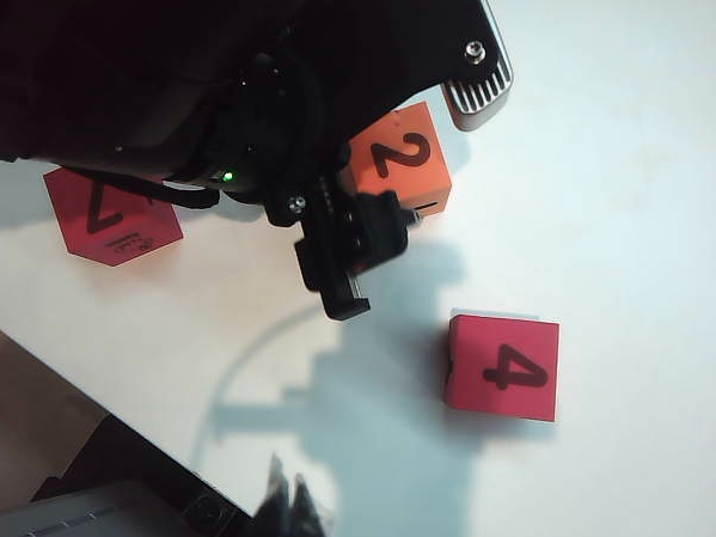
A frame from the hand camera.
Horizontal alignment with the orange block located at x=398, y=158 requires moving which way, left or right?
right
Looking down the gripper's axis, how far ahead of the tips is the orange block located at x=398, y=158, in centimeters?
22.9 cm
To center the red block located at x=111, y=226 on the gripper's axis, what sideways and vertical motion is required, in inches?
4.9 in left, then 2.0 in down
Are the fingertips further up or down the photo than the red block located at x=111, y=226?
down
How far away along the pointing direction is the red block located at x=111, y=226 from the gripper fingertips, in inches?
8.5 in
